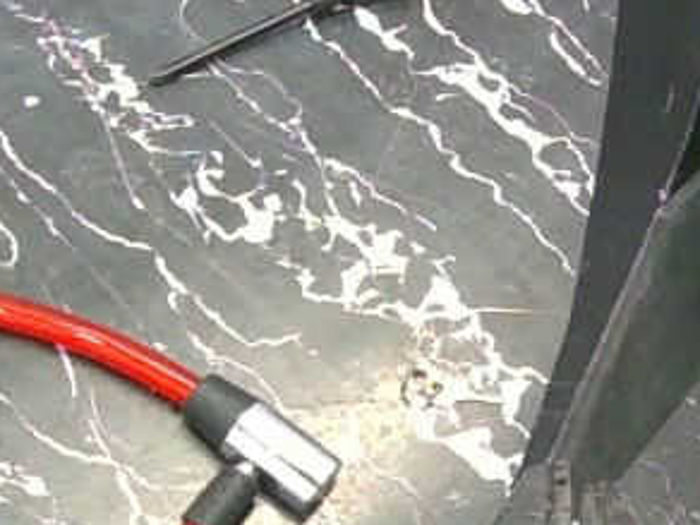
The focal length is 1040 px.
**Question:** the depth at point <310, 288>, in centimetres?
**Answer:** 45.1 centimetres from the camera.

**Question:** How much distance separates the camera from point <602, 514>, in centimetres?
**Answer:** The camera is 12.0 centimetres from point <602, 514>.

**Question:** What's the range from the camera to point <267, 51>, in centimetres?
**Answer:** About 49.9 centimetres from the camera.

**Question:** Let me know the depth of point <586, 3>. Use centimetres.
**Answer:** Looks like 54.1 centimetres.

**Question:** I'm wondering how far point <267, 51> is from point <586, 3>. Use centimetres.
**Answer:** Roughly 16.7 centimetres.

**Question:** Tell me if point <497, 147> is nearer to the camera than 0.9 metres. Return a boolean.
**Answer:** true

